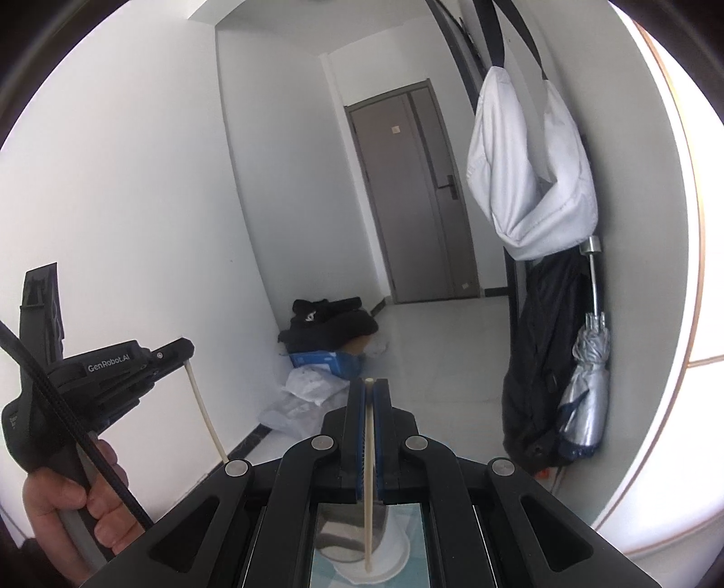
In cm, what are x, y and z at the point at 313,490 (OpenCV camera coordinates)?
(-1.6, 5.0, 6.6)

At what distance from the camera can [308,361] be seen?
1455mm

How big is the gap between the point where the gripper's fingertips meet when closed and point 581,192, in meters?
0.335

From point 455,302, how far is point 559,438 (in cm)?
213.2

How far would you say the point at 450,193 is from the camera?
6.994ft

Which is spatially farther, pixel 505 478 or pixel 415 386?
pixel 415 386

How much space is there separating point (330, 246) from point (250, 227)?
743 mm

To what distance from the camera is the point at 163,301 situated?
0.862m

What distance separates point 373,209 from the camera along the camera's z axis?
245.4 centimetres

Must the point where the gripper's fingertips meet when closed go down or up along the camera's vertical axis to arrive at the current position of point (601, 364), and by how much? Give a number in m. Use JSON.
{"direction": "down", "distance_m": 0.037}

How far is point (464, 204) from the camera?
212.0cm

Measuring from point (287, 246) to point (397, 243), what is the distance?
1231 millimetres

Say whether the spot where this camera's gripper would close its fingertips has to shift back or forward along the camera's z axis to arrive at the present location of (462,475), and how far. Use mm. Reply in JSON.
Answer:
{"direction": "back", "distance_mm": 62}

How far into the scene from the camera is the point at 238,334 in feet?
3.916

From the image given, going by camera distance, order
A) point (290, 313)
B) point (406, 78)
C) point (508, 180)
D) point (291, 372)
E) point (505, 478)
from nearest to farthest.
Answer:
point (505, 478) → point (508, 180) → point (291, 372) → point (290, 313) → point (406, 78)

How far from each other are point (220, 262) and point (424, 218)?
5.817 ft

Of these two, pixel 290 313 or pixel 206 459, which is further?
pixel 290 313

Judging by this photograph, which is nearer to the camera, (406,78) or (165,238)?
(165,238)

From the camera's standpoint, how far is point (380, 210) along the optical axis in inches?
96.54

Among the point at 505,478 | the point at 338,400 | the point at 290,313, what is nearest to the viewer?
the point at 505,478

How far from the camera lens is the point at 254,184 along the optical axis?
132.4 cm

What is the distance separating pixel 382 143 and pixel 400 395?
2.102 meters

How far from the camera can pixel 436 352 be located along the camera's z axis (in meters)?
1.683

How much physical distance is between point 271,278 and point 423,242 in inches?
57.95

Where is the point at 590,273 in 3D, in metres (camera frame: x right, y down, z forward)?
(0.327, -0.060, 0.315)

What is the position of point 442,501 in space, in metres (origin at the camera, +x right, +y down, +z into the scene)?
(0.018, 0.047, 0.057)

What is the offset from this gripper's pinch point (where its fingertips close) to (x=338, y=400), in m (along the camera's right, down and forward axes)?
(-0.150, 0.366, 1.133)
